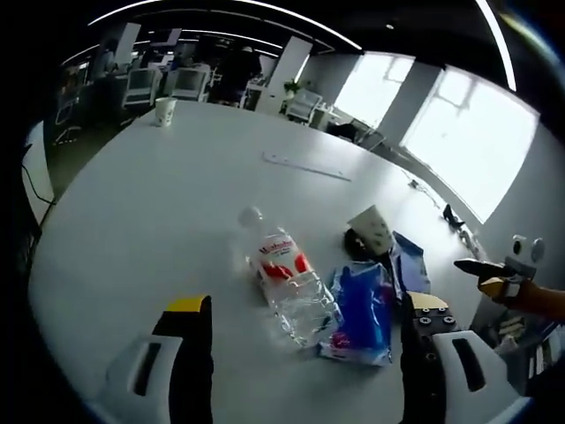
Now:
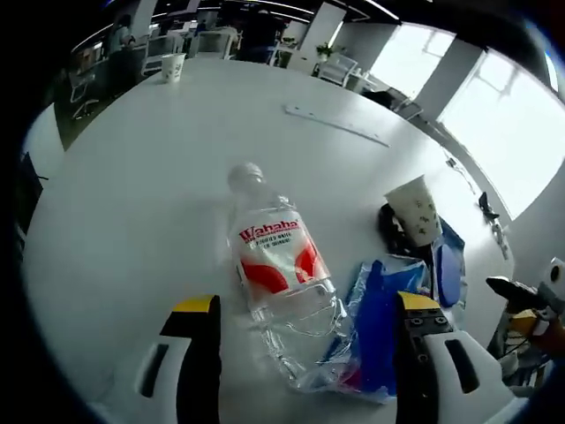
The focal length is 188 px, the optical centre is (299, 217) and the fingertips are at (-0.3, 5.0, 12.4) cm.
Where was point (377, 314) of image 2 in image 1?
[352, 302]
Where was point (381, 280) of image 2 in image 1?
[351, 280]
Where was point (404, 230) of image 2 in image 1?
[365, 244]
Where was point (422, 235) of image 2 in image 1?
[379, 246]
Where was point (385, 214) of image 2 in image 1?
[349, 235]
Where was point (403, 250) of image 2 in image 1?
[366, 259]
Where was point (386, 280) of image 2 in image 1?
[355, 279]
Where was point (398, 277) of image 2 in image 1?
[362, 276]
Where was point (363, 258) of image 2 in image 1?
[335, 265]
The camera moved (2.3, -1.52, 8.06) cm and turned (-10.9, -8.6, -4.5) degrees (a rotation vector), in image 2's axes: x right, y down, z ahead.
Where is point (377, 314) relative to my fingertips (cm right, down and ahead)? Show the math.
Same point in image 1: (352, 302)
Lens distortion: too large to triangulate
Estimated depth ≈ 14.0 cm
Right of the camera ≈ 6.9 cm
Down from the camera ≈ 8.6 cm
From the fingertips = (right, down, depth) − fingertips = (6.9, 8.6, 14.0) − (-0.3, 5.0, 12.4) = (7.2, 3.6, 1.6) cm
Between the fingers? no
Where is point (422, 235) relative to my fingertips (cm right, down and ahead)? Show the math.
Same point in image 1: (379, 246)
Lens distortion: large, but it mostly cancels out here
With the camera's turn undone = (379, 246) rotated by (10.9, 8.6, 4.5) degrees = (412, 219)
Disparity in y = 219 − 235 = -16 px
Pixels from centre = 219 − 217 = 2 px
Depth = (focal length × move down − pixels from centre × move ahead) / disparity = (188 × (-1.52) − 2 × 8.06) / (-16) = (-285.76 − 16.12) / (-16) = -301.88 / (-16) = 18.9 cm
Right of the camera ≈ 14.7 cm
Down from the camera ≈ 2.1 cm
From the fingertips = (right, down, depth) − fingertips = (14.7, 2.1, 18.9) − (-0.3, 5.0, 12.4) = (15.0, -2.9, 6.5) cm
Between the fingers? no
